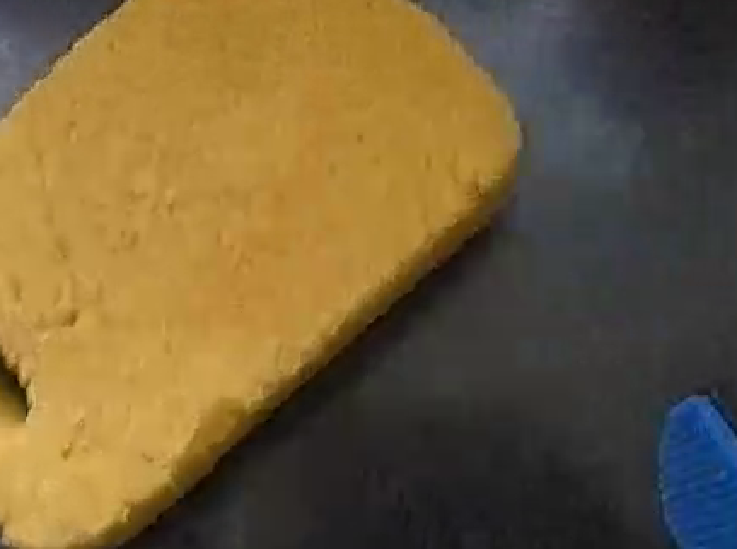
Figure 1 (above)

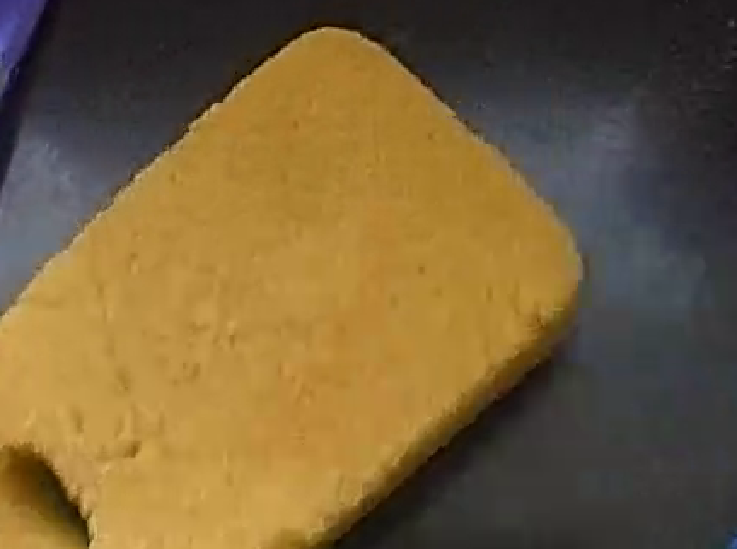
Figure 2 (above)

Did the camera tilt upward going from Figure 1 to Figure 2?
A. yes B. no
A
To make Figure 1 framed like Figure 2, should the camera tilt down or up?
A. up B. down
A
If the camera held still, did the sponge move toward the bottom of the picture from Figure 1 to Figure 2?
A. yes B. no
A
